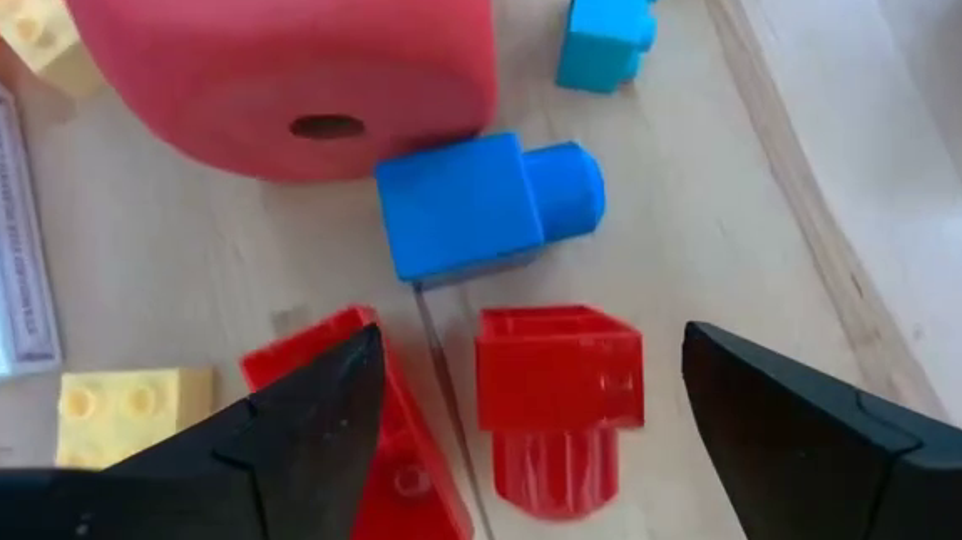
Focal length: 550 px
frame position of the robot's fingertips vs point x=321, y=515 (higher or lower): Higher.
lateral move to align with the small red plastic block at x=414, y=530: Left: 0.029 metres.
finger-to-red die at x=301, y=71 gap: 0.072 metres.
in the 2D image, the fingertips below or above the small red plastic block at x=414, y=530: Above.
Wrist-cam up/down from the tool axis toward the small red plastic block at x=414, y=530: Down.
